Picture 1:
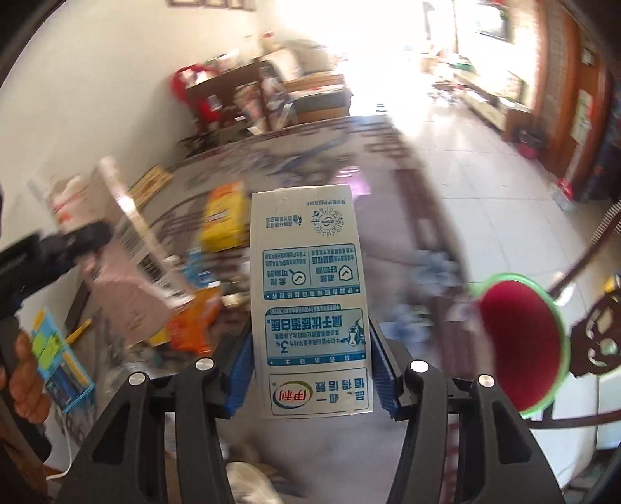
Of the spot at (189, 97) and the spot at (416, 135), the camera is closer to the spot at (189, 97).
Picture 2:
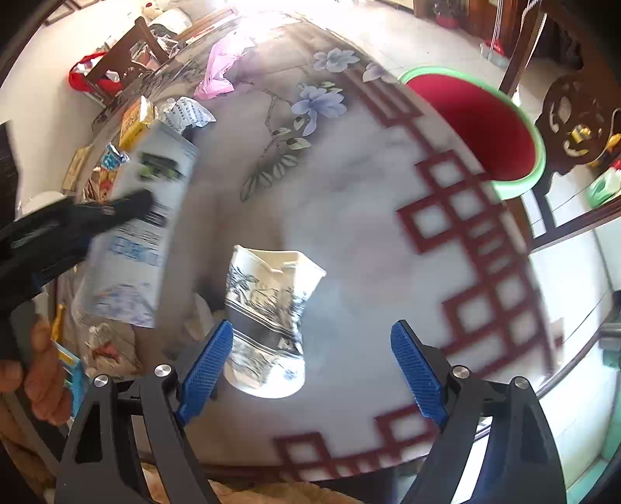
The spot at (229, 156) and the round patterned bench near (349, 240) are 15.3 centimeters apart.
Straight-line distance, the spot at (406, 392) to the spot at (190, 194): 26.4 centimeters.
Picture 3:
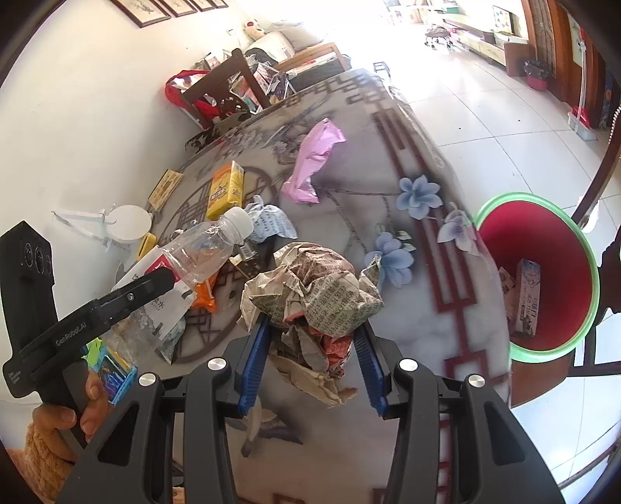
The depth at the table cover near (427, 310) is 20.4 centimeters.
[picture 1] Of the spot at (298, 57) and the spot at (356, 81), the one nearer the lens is the spot at (298, 57).
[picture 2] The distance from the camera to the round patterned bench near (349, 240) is 16.7 centimeters.
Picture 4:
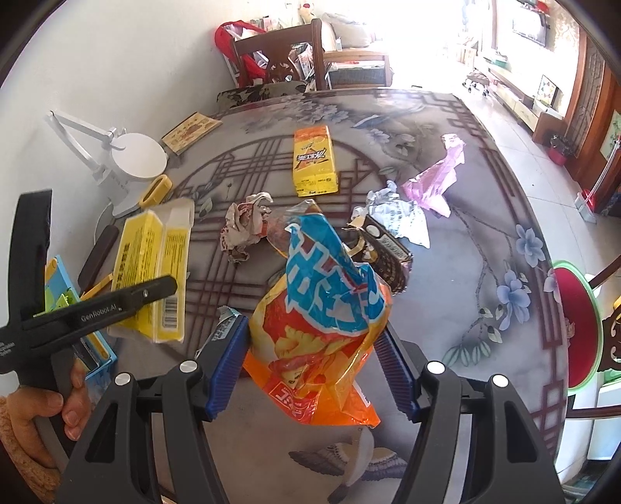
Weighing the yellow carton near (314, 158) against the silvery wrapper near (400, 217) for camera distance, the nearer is the silvery wrapper.
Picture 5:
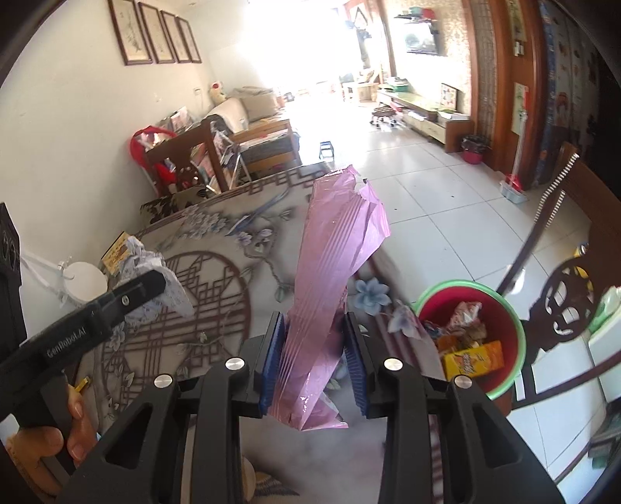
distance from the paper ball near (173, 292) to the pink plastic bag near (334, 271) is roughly 13.6 centimeters
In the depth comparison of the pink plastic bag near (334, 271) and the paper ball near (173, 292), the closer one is the pink plastic bag.
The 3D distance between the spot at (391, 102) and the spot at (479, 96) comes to 155.2 centimeters.
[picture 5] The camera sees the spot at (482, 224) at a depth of 133.9 centimeters.
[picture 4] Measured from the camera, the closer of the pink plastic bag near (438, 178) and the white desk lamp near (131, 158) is the pink plastic bag.
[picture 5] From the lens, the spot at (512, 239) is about 119.3 centimeters away.
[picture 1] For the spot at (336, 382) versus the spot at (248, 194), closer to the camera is the spot at (336, 382).
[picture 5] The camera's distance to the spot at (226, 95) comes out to 272.6 centimeters.
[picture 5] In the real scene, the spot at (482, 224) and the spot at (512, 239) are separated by 25.6 centimeters, point to point.
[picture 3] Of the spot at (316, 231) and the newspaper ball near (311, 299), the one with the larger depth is the spot at (316, 231).
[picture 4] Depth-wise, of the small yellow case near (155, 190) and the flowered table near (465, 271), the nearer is the flowered table.
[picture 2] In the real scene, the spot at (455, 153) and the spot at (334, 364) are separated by 19.0 centimeters, point to point.
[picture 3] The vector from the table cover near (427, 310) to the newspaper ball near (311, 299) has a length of 15.6 centimeters.
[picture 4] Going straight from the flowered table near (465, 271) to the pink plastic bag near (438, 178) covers 11.8 centimeters.
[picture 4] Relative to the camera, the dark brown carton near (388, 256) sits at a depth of 21.7 centimeters.
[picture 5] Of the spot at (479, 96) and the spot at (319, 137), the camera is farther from the spot at (319, 137).
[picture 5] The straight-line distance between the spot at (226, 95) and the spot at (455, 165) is 316.6 centimeters.
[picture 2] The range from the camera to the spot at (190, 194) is 22.2 centimeters.
